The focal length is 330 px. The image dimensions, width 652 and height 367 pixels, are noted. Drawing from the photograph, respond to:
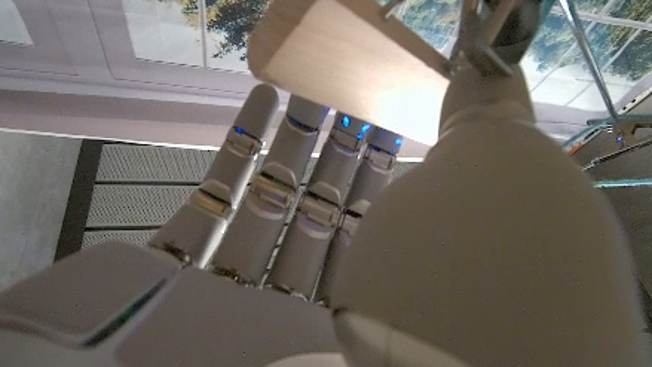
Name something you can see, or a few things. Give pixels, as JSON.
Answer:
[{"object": "stick", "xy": [355, 67]}]

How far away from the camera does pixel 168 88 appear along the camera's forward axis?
2.163 ft

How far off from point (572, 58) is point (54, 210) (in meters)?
1.649

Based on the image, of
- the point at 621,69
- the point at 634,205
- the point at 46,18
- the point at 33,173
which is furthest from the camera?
the point at 634,205

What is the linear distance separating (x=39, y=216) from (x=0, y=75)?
713 millimetres

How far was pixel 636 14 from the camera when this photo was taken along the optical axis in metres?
0.680

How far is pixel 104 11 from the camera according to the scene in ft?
1.766

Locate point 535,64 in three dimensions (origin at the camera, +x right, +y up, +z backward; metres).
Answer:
(0.455, 0.235, -0.742)

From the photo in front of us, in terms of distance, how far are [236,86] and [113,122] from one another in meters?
0.277

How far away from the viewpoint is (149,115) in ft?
2.303

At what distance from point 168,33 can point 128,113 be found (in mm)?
208

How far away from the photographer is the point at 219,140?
0.781 meters

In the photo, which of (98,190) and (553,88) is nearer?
(553,88)

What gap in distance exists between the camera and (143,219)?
1.358 m

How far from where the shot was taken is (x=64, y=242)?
1228 millimetres

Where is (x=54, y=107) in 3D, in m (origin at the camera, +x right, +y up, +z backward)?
(-0.537, 0.136, -0.662)

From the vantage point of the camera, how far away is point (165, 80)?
2.118 ft

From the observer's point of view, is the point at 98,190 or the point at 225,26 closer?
the point at 225,26
